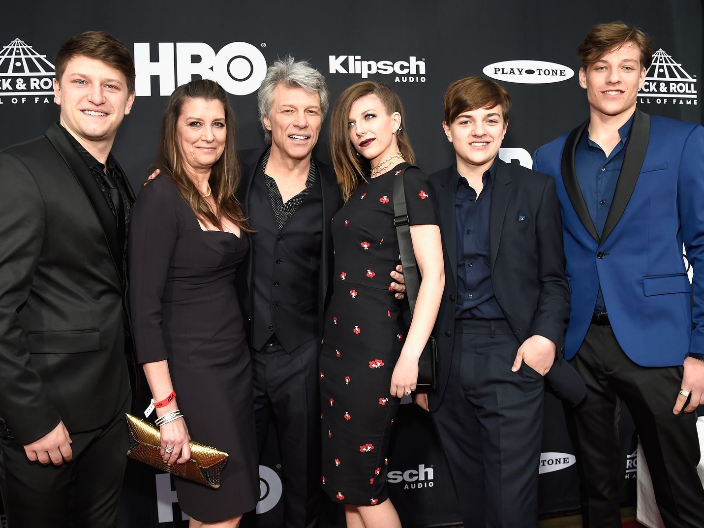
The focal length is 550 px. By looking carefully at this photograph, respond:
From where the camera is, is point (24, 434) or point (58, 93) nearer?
point (24, 434)

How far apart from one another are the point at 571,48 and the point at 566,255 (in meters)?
1.41

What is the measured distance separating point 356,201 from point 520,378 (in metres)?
0.90

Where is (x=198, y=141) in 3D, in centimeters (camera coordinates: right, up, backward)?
(-56, 45, -202)

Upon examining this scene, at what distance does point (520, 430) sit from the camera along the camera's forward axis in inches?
79.0

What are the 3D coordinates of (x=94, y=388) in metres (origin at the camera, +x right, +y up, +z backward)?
(-0.82, -0.40, -1.76)

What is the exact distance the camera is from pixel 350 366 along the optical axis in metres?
2.01

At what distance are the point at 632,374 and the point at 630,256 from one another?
446 millimetres

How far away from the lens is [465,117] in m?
2.11

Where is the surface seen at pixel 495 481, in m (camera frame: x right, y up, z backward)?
(0.52, -0.80, -2.02)

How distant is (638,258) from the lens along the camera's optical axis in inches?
81.7

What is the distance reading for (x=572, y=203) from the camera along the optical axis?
2.16 metres

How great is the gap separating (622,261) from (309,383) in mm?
1316

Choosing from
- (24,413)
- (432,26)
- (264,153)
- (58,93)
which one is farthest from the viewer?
(432,26)

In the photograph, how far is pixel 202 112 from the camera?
6.62 feet

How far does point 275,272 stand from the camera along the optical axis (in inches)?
88.6

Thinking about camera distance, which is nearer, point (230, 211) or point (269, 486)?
point (230, 211)

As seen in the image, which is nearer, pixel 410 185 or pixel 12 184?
pixel 12 184

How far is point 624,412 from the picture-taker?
3.15 m

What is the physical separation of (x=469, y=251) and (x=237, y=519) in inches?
52.2

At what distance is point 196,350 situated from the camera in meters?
1.95

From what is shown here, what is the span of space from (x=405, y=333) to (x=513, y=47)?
1.80 meters

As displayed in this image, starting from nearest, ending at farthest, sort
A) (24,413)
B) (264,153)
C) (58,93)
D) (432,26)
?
(24,413) < (58,93) < (264,153) < (432,26)
